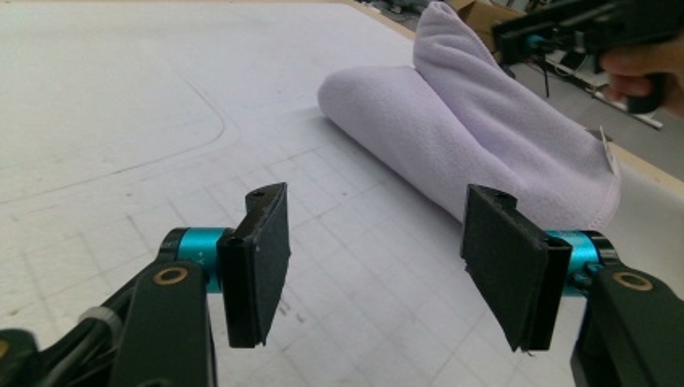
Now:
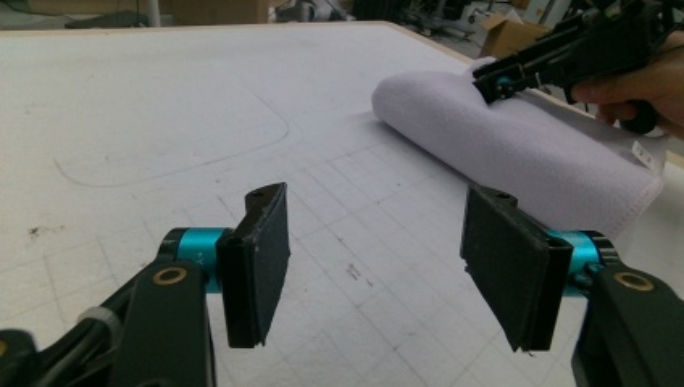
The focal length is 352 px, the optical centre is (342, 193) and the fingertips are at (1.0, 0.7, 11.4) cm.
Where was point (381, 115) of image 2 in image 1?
[328, 113]
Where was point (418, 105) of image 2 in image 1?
[369, 102]
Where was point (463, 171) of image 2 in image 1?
[411, 180]
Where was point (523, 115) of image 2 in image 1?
[480, 116]
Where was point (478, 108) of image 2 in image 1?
[434, 106]
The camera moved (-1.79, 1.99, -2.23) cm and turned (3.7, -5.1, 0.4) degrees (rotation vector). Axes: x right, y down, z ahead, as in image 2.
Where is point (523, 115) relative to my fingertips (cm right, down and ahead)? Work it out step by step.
Match in image 1: (480, 116)
Lens distortion: small
Without the rotation = (480, 116) rotated by (-3.7, 5.1, -0.4) degrees = (515, 136)
Disparity in y = 136 - 115 = 21 px
Pixels from centre = 136 - 193 = -57 px
Depth = (focal length * move down - pixels from centre * move ahead) / disparity = (352 * 1.99 - (-57) * (-2.23)) / 21 = (700.48 - 127.11) / 21 = 573.37 / 21 = 27.3 cm
Right of the camera ≈ 14.2 cm
Down from the camera ≈ -6.1 cm
From the fingertips = (right, down, depth) - fingertips = (14.2, -6.1, 27.3) - (1.0, 0.7, 11.4) = (13.2, -6.8, 15.9) cm
If I closed now, would that point be between the fingertips? no
